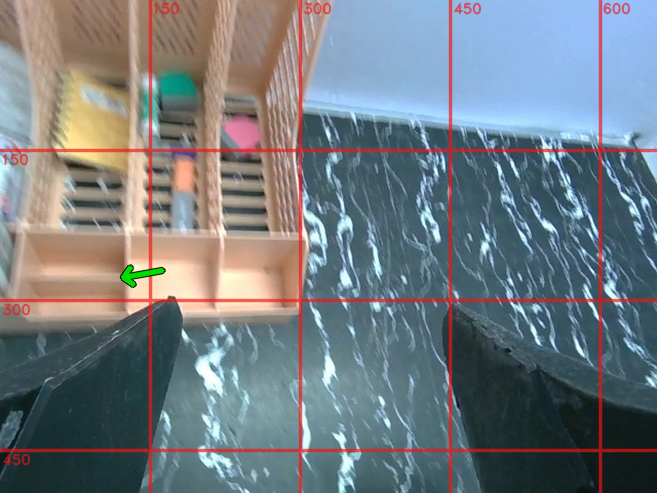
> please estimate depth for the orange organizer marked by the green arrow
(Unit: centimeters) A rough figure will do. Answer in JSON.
{"estimate_cm": 40}
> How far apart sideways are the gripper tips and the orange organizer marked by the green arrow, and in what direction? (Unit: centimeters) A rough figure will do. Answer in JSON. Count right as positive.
{"right_cm": -17}
